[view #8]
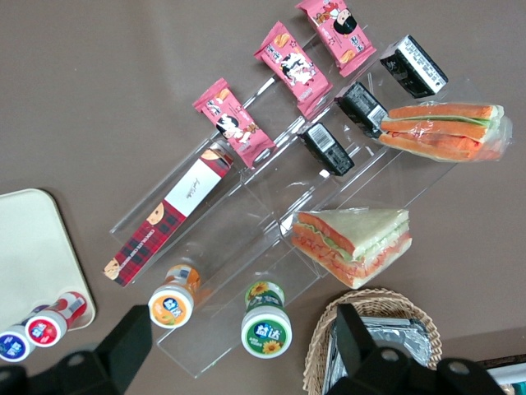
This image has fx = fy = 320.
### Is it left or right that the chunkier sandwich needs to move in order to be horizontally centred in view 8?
Left.

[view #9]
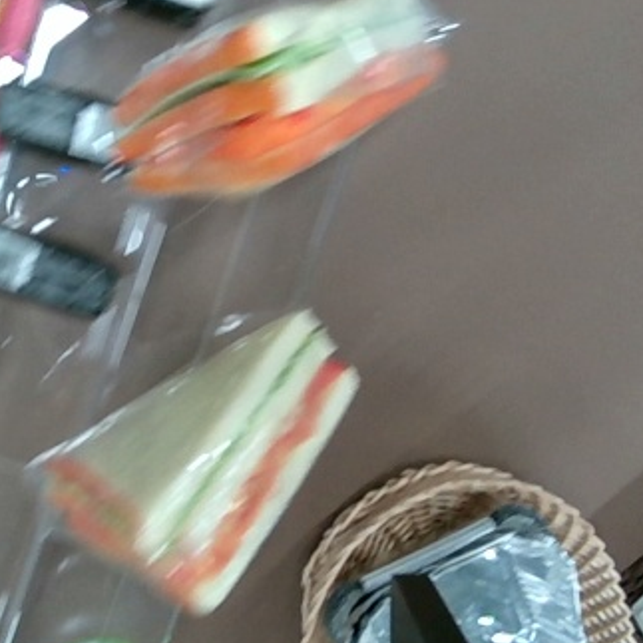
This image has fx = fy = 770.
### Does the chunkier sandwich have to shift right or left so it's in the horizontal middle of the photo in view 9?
Right.

